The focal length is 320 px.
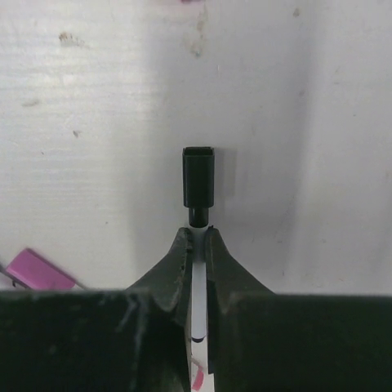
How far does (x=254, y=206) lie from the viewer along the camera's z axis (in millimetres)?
147

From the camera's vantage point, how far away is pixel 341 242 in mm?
153

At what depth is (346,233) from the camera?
0.497 feet

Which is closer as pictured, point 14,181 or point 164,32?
point 164,32

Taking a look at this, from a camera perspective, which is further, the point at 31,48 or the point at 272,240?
the point at 272,240

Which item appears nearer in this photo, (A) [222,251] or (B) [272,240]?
(A) [222,251]

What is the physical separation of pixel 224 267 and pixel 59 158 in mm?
89

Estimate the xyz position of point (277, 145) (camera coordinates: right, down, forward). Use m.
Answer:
(0.035, -0.022, 0.136)

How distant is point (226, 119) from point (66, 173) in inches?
2.92

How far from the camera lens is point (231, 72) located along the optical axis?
0.125 meters

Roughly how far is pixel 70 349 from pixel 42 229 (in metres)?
0.136

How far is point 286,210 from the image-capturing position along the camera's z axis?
0.147 m

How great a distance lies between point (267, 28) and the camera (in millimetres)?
119

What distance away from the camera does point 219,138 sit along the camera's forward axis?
0.135 m

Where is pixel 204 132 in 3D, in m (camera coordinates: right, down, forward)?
(0.004, -0.027, 0.134)

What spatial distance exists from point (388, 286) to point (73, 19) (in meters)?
0.191

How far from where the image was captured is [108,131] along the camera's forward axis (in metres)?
0.135
